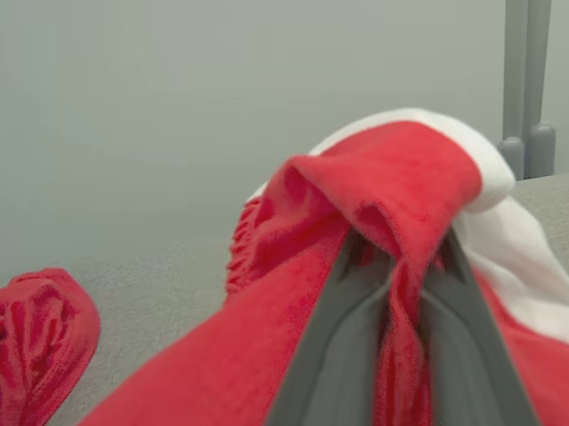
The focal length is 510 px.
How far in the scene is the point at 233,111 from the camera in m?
0.626

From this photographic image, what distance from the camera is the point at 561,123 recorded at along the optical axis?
0.647 meters

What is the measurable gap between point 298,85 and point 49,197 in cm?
34.4

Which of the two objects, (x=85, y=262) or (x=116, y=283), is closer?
(x=116, y=283)

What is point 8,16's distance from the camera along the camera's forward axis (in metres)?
0.564

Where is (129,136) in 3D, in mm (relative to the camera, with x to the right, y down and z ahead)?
(-183, -94, 644)

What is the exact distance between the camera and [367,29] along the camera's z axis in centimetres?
56.5

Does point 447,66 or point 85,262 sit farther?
point 447,66

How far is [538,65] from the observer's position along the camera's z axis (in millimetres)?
595

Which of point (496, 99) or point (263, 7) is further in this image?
point (496, 99)

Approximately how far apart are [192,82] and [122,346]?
1.211 ft

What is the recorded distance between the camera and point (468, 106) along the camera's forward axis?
24.32 inches

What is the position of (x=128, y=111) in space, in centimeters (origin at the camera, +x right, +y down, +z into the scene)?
(-17.9, -12.0, 62.5)

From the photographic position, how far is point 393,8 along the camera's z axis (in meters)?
0.550

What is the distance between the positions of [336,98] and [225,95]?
13.2cm

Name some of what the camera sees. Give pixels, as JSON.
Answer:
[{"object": "garment", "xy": [387, 176]}]

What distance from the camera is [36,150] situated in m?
0.656

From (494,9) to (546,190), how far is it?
0.981ft
